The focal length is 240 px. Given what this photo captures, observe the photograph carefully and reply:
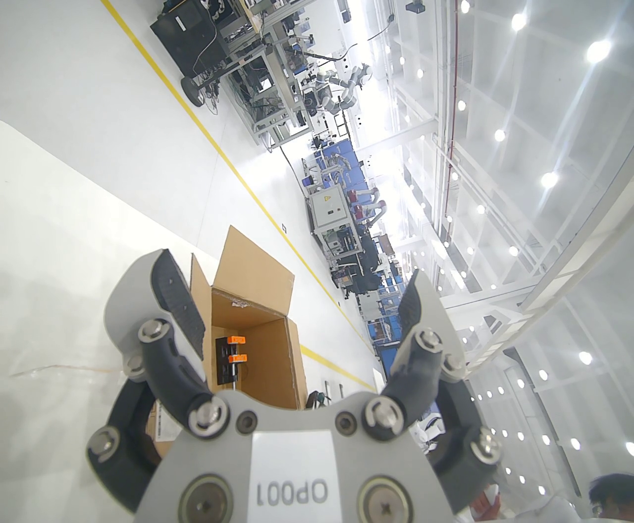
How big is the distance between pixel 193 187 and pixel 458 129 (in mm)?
6185

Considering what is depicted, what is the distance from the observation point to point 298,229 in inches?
162.15

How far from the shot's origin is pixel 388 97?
6328mm

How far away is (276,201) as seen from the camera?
348.3 cm

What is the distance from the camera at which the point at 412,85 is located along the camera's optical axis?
6047 millimetres

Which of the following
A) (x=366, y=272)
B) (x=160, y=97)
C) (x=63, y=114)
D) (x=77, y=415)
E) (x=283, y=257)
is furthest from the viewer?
(x=366, y=272)

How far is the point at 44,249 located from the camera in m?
0.325

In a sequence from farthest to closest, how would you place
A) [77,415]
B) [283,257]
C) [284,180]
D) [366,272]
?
1. [366,272]
2. [284,180]
3. [283,257]
4. [77,415]

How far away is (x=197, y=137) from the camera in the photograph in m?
1.983

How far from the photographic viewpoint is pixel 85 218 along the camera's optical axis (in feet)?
1.298

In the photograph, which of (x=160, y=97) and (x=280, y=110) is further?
(x=280, y=110)

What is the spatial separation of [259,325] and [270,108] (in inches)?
155.58

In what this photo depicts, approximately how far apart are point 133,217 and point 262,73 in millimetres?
3882

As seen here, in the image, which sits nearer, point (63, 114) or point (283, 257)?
point (63, 114)

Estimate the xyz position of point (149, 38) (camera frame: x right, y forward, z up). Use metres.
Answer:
(-1.186, 1.692, 1.705)

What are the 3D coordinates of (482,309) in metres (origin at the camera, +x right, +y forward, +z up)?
(4.119, 5.208, -1.178)

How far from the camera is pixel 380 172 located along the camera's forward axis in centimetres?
689.6

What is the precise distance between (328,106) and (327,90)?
31.7cm

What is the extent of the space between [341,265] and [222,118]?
383.1 cm

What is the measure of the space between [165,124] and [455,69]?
579.5 cm

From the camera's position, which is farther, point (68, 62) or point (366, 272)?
point (366, 272)

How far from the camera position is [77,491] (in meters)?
0.259

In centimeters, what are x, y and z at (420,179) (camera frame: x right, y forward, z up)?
(343.6, 673.7, 224.6)
